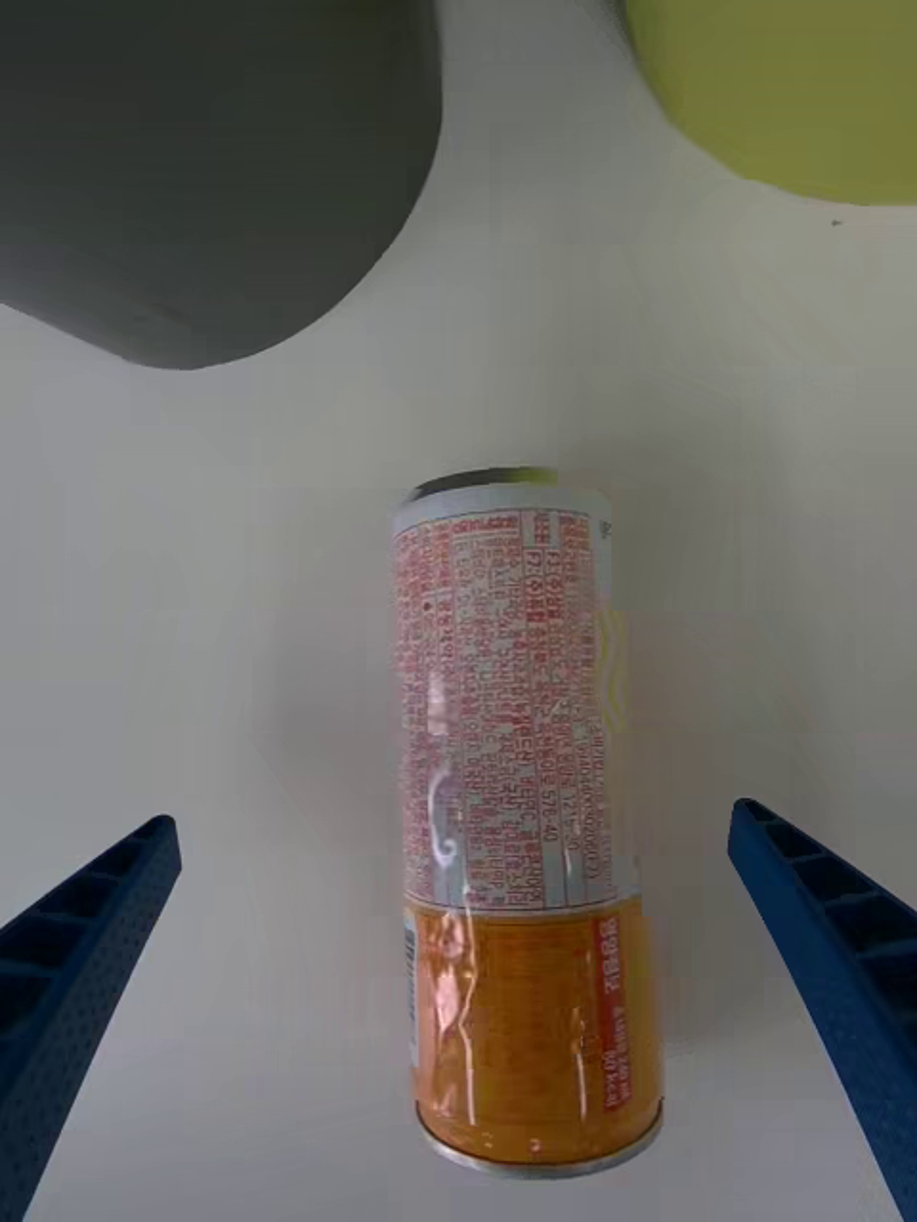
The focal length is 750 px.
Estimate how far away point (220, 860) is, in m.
0.22
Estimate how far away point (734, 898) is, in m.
0.17
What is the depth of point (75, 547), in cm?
24.7
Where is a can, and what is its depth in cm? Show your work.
Location: (533, 995)
Edges: (489, 472), (545, 1176)
Size in pixels = √((545 − 489)² + (1176 − 472)²) = 706 px
Physical size ≈ 13.1 cm
Depth = focal length × physical size ÷ size in pixels = 750 × 13.1 ÷ 706 = 13.9 cm
